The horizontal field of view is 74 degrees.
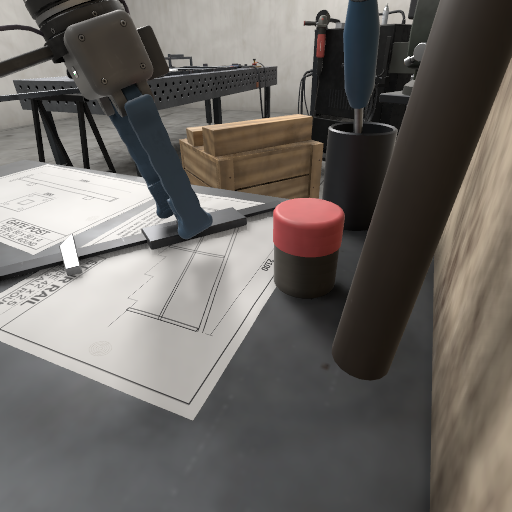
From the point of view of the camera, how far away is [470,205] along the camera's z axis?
0.200 m

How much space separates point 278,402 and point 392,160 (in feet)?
0.462

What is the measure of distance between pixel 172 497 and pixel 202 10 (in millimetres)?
7867

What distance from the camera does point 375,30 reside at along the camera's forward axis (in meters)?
0.240

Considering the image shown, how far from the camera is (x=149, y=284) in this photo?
0.287 metres

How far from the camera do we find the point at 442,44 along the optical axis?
92 mm

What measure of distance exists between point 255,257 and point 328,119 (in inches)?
116.43

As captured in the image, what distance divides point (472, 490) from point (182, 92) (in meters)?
3.312

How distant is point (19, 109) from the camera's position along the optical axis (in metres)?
5.734

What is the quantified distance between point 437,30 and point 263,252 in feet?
0.805

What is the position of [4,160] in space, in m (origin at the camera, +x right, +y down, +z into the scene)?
(-2.893, -1.099, 3.872)

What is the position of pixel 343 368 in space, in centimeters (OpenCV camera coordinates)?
(3.9, 5.0, 14.9)

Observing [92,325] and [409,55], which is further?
[409,55]

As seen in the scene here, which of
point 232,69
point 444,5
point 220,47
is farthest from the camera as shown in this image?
point 220,47

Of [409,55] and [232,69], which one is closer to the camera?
[409,55]

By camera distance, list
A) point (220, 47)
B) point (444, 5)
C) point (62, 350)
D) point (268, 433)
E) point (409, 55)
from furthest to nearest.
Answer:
point (220, 47) > point (409, 55) > point (62, 350) > point (268, 433) > point (444, 5)

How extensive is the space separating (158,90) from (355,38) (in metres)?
2.846

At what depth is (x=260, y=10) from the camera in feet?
19.507

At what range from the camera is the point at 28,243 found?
0.354m

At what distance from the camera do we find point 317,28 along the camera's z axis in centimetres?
262.7

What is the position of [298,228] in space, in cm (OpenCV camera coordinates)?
(3.0, -1.9, 23.5)

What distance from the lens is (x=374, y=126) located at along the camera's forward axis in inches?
14.37

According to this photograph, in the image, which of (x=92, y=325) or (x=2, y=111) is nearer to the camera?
(x=92, y=325)
